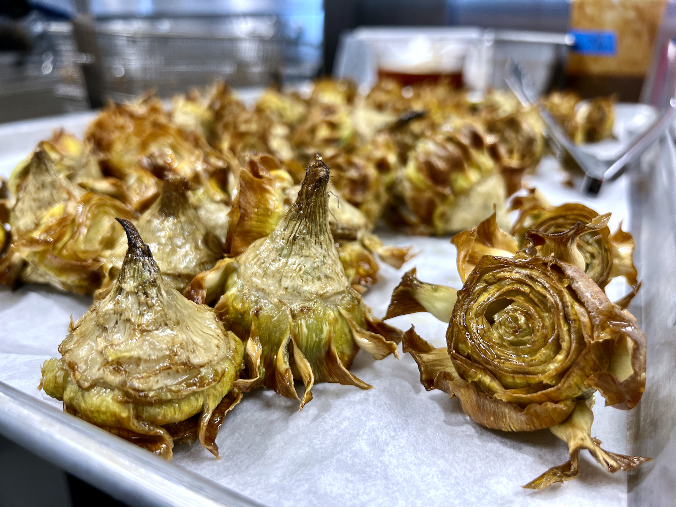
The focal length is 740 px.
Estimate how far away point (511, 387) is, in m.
0.264
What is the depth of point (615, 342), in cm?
25.0
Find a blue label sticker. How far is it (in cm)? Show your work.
Position in the image: (595, 42)
Edge pixels: (568, 32), (617, 44)
Size in the image = sqrt((617 - 568)^2 + (44 - 32)^2) = 50 px
Actual size ≈ 5.8 cm
Distance = focal length * actual size / size in the image = 740 * 5.8 / 50 = 85.8 cm
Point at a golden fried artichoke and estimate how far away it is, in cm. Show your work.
Position in the image: (530, 350)
Edge pixels: (402, 283), (635, 405)
Size in the image = sqrt((635 - 402)^2 + (405 - 283)^2) = 263 px
Actual size ≈ 9.3 cm
Distance = focal length * actual size / size in the image = 740 * 9.3 / 263 = 26.2 cm
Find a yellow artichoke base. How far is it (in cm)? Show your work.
Position in the image: (145, 415)
Edge pixels: (40, 388), (221, 423)
Size in the image = sqrt((221 - 40)^2 + (423 - 388)^2) = 184 px
Actual size ≈ 6.5 cm
Distance = focal length * actual size / size in the image = 740 * 6.5 / 184 = 26.1 cm
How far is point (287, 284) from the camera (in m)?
0.297
